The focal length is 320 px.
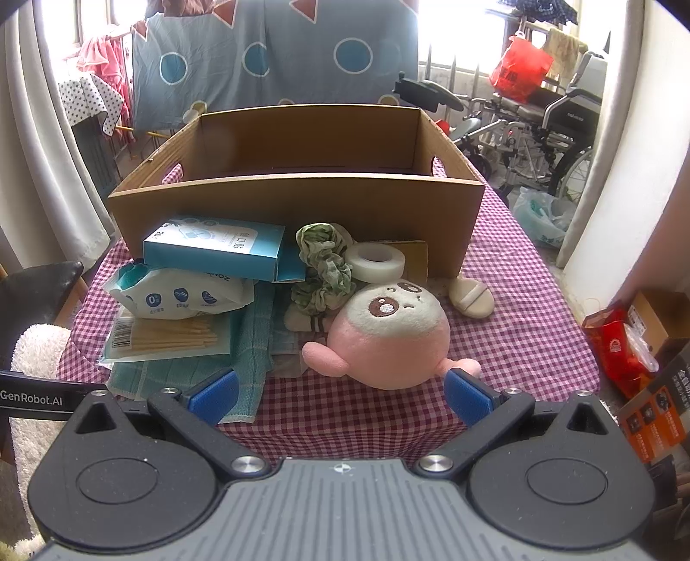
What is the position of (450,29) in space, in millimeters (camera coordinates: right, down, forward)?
(566, -1408, 1223)

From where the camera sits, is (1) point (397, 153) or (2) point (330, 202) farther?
(1) point (397, 153)

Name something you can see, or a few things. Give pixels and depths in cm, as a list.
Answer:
- checked tablecloth (517, 327): 29.4 cm
- open cardboard box (301, 203): 26.2 cm
- beige puff (472, 298): 30.3 cm
- green scrunchie (323, 263): 23.1 cm
- tape roll (377, 260): 25.6 cm

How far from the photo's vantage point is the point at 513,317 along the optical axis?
0.994ft

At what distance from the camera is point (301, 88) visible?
4.918 ft

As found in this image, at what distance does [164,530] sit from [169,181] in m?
0.423

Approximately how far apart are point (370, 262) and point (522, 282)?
0.219 m

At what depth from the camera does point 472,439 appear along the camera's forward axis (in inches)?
2.77

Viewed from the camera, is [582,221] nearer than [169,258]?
No

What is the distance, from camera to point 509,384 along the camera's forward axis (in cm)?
24.7

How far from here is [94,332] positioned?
0.868 feet

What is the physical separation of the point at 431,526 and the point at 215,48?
1993mm

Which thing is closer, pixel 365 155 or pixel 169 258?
pixel 169 258

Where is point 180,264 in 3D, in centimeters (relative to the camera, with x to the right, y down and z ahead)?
(-12.2, -2.2, 21.8)

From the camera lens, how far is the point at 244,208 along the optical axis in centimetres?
26.3

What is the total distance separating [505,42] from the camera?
119.2cm

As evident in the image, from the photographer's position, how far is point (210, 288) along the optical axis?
227mm

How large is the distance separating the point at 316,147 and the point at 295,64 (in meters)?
1.368
